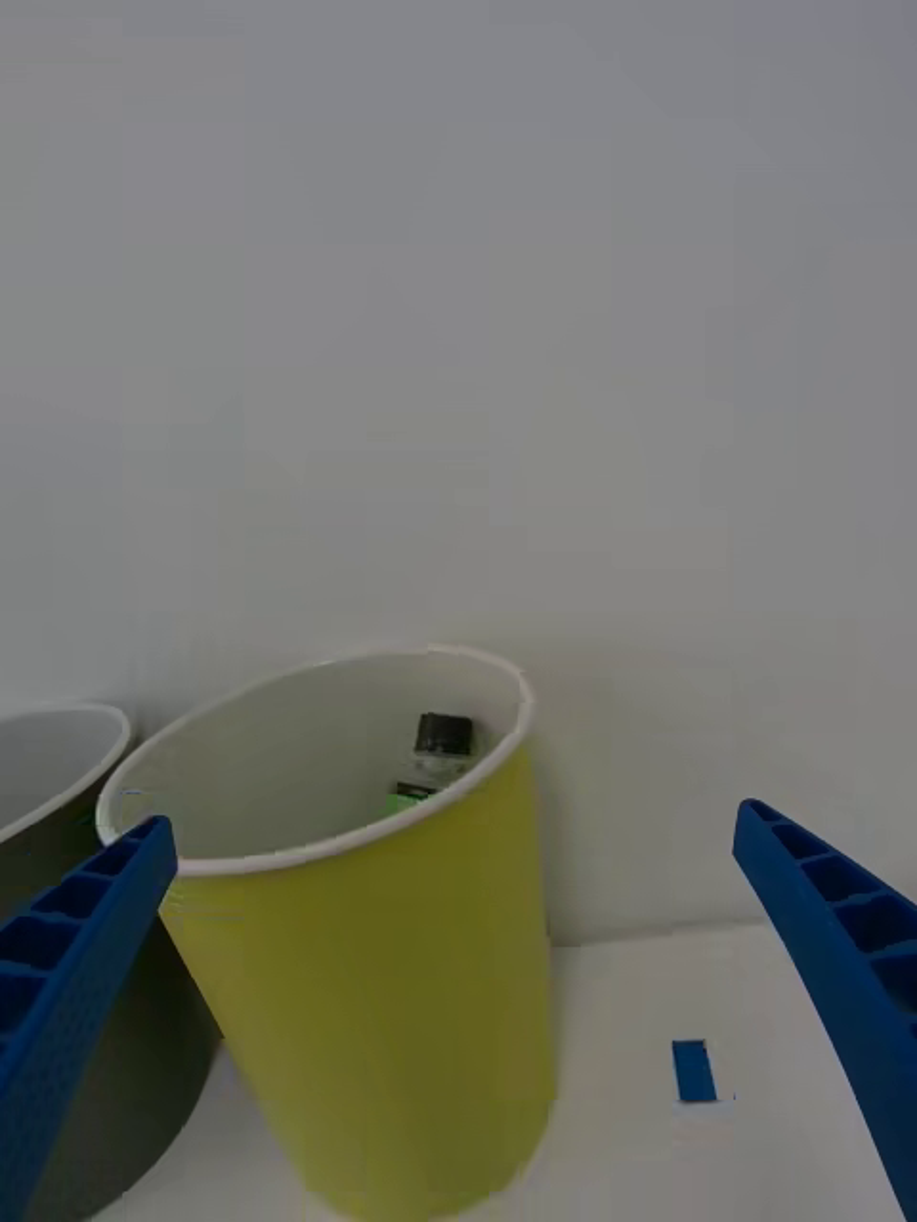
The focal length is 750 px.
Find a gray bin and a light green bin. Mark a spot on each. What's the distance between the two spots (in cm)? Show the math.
Gray bin: at (148, 1070), depth ≈ 40.5 cm
Light green bin: at (392, 991), depth ≈ 29.8 cm
Gap in the image plane ≈ 17.3 cm
Depth gap = 40.5 − 29.8 = 10.7 cm
Distance = √(gap in the image plane² + depth gap²) = √(17.3² + 10.7²) = 20.3 cm
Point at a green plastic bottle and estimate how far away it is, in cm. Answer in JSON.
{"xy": [434, 764], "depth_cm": 43.0}
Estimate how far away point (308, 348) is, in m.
0.405
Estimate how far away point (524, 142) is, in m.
0.366
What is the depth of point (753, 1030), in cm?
41.5
